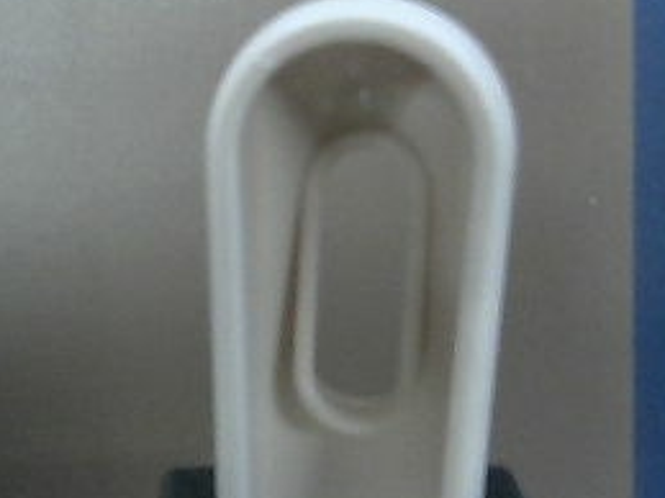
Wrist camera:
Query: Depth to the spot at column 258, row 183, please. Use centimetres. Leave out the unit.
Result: 14.2
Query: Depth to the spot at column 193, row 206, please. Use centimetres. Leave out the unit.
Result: 23.2
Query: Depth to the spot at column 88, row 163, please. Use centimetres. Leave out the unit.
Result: 23.1
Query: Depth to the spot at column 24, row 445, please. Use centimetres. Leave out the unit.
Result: 23.8
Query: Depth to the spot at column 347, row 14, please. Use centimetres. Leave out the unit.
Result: 13.8
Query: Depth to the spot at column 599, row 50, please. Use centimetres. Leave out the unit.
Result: 22.6
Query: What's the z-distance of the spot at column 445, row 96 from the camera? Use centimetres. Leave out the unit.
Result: 16.6
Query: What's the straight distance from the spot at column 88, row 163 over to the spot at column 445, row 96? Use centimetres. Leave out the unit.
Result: 9.0
